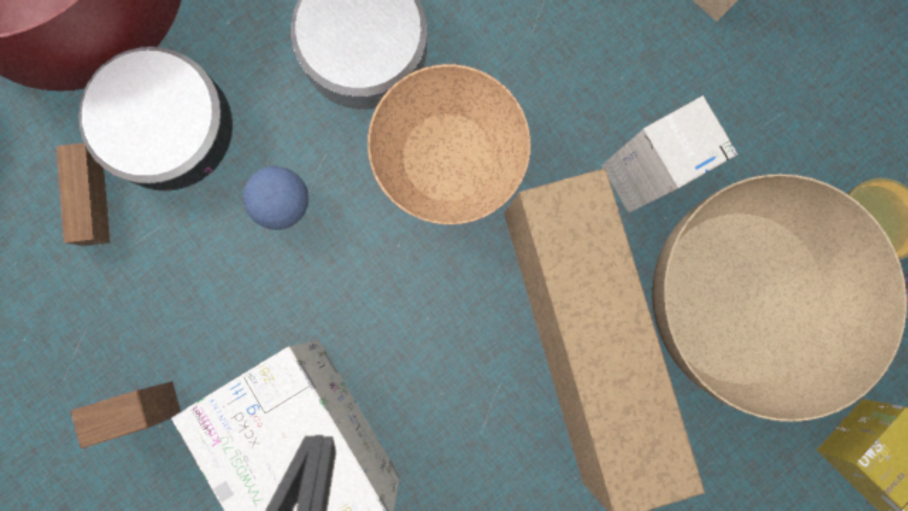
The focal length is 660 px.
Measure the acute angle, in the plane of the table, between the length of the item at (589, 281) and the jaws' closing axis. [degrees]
76

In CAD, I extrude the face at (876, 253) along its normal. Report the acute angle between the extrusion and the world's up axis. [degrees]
85

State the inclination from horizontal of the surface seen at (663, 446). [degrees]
0

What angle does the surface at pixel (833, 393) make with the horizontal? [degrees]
83

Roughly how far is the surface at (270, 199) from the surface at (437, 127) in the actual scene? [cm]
11.8

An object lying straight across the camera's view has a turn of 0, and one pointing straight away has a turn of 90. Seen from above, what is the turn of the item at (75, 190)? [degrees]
83

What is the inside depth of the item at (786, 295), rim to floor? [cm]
5.3

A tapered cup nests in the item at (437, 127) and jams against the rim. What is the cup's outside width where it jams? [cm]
9.6

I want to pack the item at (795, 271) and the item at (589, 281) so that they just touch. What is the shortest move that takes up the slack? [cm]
1.5

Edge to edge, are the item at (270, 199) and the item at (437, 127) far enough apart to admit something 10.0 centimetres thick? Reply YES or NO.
NO

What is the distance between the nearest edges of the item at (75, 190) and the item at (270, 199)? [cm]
9.3

